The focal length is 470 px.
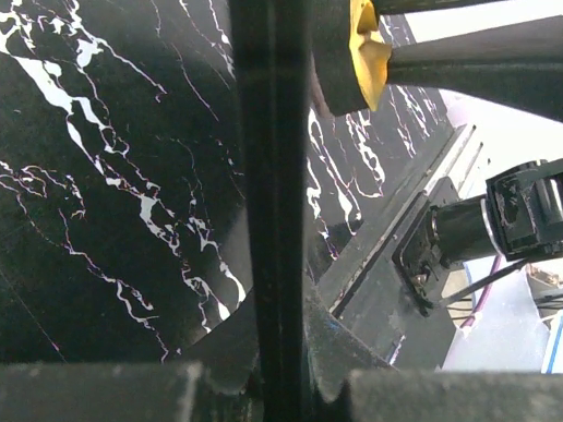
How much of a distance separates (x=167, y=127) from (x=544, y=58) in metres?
0.20

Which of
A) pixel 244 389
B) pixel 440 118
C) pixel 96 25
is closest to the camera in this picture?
pixel 244 389

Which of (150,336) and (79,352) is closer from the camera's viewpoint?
(79,352)

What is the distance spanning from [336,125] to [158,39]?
0.589 feet

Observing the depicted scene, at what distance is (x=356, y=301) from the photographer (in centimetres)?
36.3

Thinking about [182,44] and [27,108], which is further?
[182,44]

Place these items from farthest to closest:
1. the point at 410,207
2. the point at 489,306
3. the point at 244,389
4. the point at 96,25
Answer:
1. the point at 489,306
2. the point at 410,207
3. the point at 96,25
4. the point at 244,389

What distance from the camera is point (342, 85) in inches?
4.95

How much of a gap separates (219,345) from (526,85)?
9.8 centimetres

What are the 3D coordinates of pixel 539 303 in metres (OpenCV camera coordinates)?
(0.410, 0.147, 0.729)

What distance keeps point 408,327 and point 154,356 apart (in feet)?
0.84

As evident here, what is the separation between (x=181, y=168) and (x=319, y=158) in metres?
0.14

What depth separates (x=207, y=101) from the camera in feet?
0.98

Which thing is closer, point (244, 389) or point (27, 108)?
point (244, 389)

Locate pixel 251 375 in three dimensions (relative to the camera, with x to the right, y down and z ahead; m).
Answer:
(-0.005, 0.026, 0.072)

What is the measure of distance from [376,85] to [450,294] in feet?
1.31

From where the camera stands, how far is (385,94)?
1.678 feet

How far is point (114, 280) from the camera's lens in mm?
218

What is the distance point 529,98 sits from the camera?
12.0 centimetres

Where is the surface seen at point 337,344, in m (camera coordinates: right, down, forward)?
(0.011, 0.025, 0.088)

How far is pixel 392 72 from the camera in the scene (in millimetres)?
143

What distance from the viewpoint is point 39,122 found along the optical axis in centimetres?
21.3

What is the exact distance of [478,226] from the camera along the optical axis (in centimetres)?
44.8
